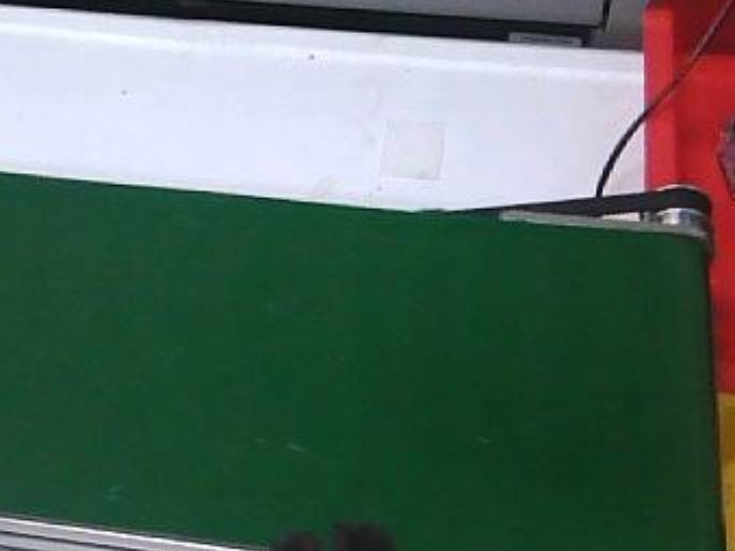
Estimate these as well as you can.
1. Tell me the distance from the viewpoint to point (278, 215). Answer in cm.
41.2
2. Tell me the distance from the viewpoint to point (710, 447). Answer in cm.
34.8
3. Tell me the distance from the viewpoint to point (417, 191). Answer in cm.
51.8
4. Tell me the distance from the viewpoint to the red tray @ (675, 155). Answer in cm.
48.6
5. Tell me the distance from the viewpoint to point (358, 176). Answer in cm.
52.4
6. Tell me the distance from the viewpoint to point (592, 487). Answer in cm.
33.8
